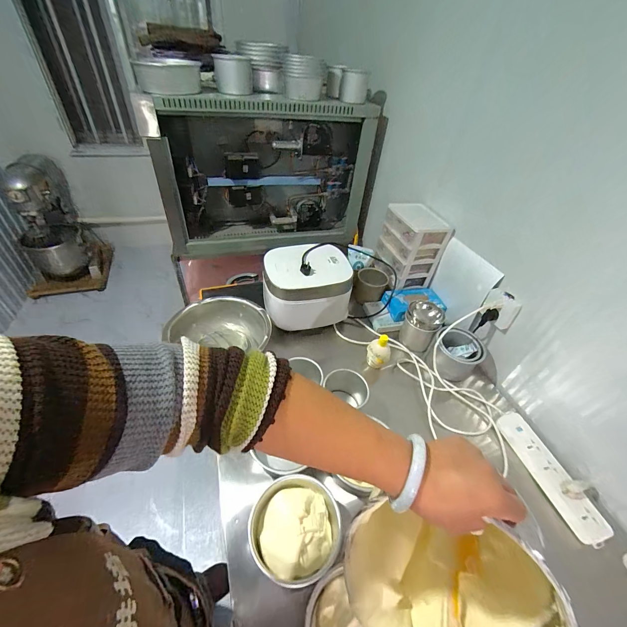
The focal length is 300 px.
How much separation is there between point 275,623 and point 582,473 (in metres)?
0.744

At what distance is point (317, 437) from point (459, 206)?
1.275m

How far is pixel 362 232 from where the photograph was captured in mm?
1380

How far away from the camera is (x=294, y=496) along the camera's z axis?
1.843ft

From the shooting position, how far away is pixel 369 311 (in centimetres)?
104.1

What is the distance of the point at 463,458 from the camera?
291 mm

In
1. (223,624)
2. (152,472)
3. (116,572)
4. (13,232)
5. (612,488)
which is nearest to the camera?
(116,572)

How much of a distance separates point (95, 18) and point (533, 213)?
2569mm

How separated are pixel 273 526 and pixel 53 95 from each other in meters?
2.832

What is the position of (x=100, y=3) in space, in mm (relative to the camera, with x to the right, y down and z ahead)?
(-1272, -1852, 1762)

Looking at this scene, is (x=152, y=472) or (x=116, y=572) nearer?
(x=116, y=572)

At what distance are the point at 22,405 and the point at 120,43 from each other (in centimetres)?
253.2

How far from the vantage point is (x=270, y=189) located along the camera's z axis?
129.1 cm

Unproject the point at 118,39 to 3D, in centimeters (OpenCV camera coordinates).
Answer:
(-115.0, -162.2, 174.5)

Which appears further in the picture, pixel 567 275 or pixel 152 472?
pixel 152 472

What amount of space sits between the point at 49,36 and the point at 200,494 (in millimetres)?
2743

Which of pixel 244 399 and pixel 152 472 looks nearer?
pixel 244 399

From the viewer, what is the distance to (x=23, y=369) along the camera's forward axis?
191 mm

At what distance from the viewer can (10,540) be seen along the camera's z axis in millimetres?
187

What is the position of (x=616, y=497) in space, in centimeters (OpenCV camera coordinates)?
(64.0, 38.8, 62.3)

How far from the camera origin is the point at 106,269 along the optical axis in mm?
2071

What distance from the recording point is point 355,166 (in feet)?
4.039

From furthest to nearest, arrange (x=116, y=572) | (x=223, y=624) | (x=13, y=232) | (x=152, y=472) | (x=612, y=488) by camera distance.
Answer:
(x=13, y=232), (x=152, y=472), (x=223, y=624), (x=612, y=488), (x=116, y=572)
